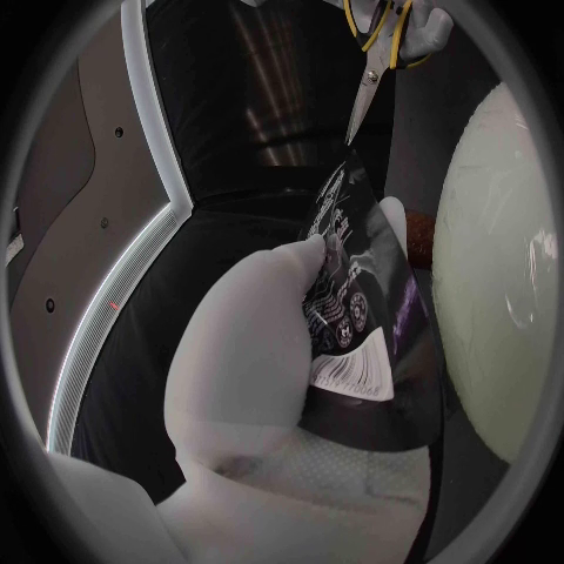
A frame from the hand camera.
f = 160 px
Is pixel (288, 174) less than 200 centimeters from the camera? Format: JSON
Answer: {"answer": true}
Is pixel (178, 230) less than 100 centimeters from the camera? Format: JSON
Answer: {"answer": false}
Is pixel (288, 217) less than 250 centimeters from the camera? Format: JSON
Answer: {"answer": true}
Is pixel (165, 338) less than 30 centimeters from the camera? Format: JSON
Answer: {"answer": false}
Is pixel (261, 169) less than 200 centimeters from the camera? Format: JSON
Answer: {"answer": true}
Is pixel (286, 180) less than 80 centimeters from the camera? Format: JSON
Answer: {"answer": false}
